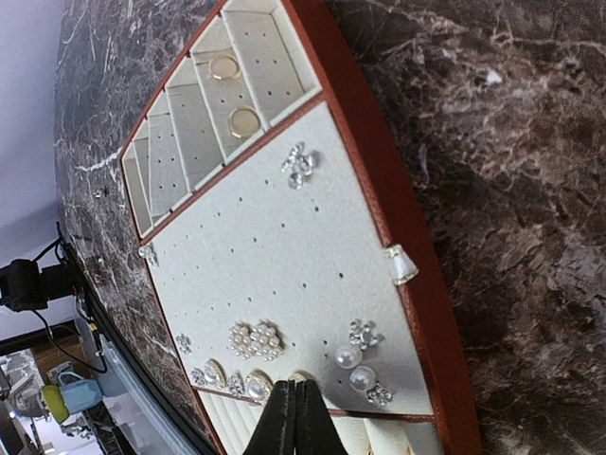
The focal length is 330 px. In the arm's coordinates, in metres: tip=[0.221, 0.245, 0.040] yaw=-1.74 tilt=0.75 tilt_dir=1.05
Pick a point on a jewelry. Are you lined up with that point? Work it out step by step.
Jewelry: pixel (223, 66)
Going straight down, the gripper lands at: (349, 350)
Offset right in the picture ≈ -0.051 m
Offset up in the picture ≈ 0.109 m
Picture right, in the arm's axes = (cos(yaw), sin(yaw)) = (cos(-1.74), sin(-1.74)) = (-0.168, -0.986)
Picture up, in the arm's axes = (-sin(yaw), cos(yaw)) = (0.986, -0.168)
Move = offset right × picture right + offset up × picture up = -0.051 × (-0.168, -0.986) + 0.109 × (0.986, -0.168) = (0.116, 0.032) m
New position = tip + move = (0.221, 0.245) + (0.116, 0.032) = (0.337, 0.277) m
Distance to move = √(0.116² + 0.032²) = 0.120 m
Lined up (within 0.02 m)? 0.120 ≥ 0.02, so no
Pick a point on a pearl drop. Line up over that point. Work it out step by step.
Pearl drop: pixel (347, 357)
Going straight down, the gripper lands at: (349, 350)
Offset right in the picture ≈ 0.017 m
Offset up in the picture ≈ 0.020 m (as if seen from straight overhead; perspective puts the point's pixel below the landing spot)
Picture right, in the arm's axes = (cos(yaw), sin(yaw)) = (cos(-1.74), sin(-1.74)) = (-0.168, -0.986)
Picture up, in the arm's axes = (-sin(yaw), cos(yaw)) = (0.986, -0.168)
Move = offset right × picture right + offset up × picture up = 0.017 × (-0.168, -0.986) + 0.020 × (0.986, -0.168) = (0.017, -0.020) m
New position = tip + move = (0.221, 0.245) + (0.017, -0.020) = (0.238, 0.225) m
Distance to move = √(0.017² + (-0.020)²) = 0.026 m
Lined up already (within 0.02 m)? 0.026 ≥ 0.02, so no
